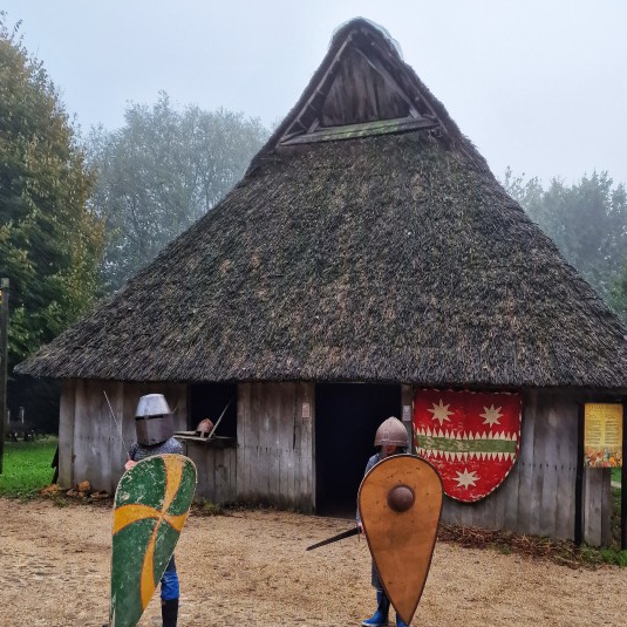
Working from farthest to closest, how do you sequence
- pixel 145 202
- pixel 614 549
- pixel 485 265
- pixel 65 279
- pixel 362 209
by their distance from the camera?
pixel 145 202 > pixel 65 279 > pixel 362 209 > pixel 485 265 > pixel 614 549

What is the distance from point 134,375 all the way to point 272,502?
2.87 m

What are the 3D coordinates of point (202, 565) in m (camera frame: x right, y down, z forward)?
(-1.21, 2.73, 5.96)

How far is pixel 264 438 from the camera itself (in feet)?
28.2

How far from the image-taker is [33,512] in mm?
8362

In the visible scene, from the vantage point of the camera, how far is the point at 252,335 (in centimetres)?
844

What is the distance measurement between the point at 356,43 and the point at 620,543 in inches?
396

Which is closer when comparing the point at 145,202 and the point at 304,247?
the point at 304,247

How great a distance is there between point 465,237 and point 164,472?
6.41m

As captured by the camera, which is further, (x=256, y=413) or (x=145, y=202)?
(x=145, y=202)

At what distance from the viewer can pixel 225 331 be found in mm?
8669

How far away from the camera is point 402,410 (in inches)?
309

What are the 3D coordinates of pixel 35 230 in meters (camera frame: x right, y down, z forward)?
(-8.30, -2.48, 16.77)

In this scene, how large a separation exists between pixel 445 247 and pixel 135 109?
112 feet

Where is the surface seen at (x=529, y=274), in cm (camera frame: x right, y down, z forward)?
(304, -54, 789)

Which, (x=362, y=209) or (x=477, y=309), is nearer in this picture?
(x=477, y=309)

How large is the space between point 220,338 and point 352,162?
4.59m

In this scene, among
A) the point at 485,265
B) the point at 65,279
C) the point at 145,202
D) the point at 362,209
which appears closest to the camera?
the point at 485,265

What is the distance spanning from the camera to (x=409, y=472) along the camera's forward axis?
3952 millimetres

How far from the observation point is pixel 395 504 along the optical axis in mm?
3897

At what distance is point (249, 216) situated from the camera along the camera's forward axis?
10.8 m

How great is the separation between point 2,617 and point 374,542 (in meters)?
3.01

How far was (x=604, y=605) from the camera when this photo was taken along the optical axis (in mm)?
5215
